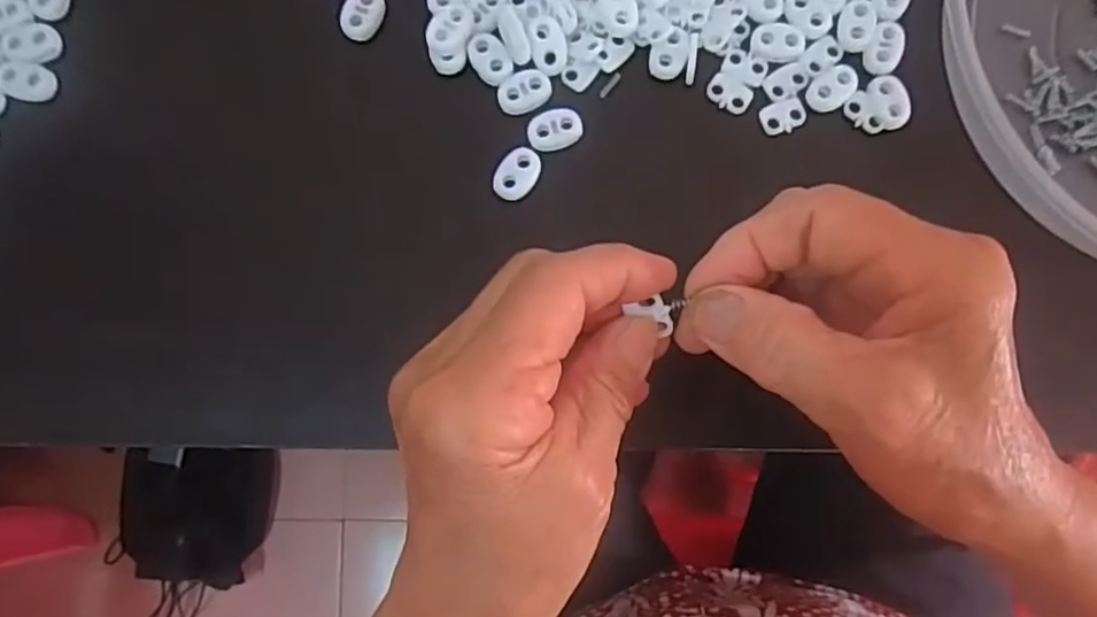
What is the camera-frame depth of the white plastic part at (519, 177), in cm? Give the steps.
Edges: (516, 148), (516, 201)
Physical span parallel to the image plane ~ 2.2 cm
Apparent span = 201 - 148 = 53 px
Focal length ~ 710 px
Depth = focal length * physical span / apparent span = 710 * 2.2 / 53 = 29.5 cm
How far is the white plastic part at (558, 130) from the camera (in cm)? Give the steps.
Edges: (526, 130), (583, 130)
Physical span parallel to the image plane ~ 2.4 cm
Apparent span = 583 - 526 = 57 px
Depth = focal length * physical span / apparent span = 710 * 2.4 / 57 = 29.9 cm
